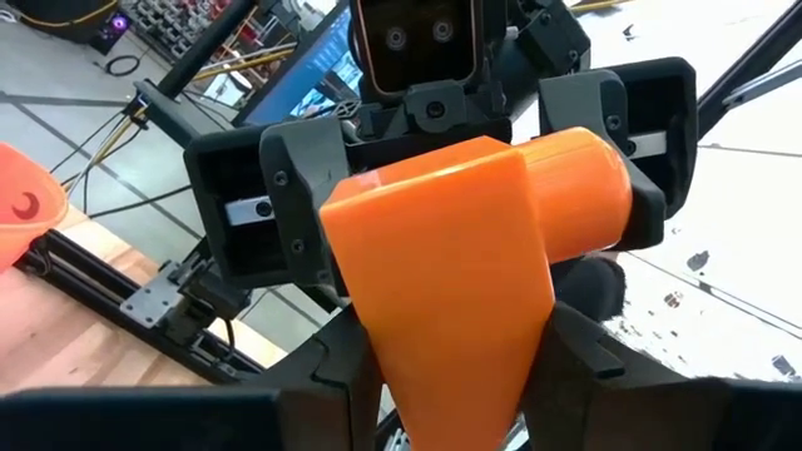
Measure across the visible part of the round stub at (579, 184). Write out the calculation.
True size ~ 2.8 cm
Edge pixels: (563, 130), (598, 249)
Apparent size = sqrt((598 - 563)**2 + (249 - 130)**2) = 124 px
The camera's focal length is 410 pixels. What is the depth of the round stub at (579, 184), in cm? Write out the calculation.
Distance = focal length * true size / apparent size = 410 * 2.8 / 124 = 9.3 cm
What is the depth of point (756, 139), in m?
2.55
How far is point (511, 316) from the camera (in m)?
0.08
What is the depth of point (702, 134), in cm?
57.4
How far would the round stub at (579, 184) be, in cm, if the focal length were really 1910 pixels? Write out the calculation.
Distance = focal length * true size / apparent size = 1910 * 2.8 / 124 = 43.1 cm
